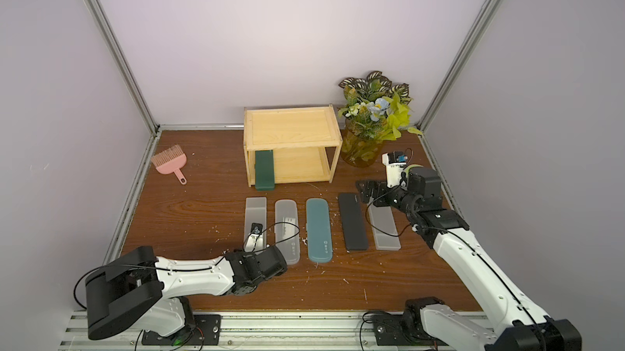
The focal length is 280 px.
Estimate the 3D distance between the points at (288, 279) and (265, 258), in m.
0.22
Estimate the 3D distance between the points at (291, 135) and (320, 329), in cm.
56.1
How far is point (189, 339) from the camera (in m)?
0.73
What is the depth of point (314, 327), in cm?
76.6
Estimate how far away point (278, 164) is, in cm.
108.4
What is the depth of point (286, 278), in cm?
83.6
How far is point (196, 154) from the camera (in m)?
1.15
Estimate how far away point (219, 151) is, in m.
1.20
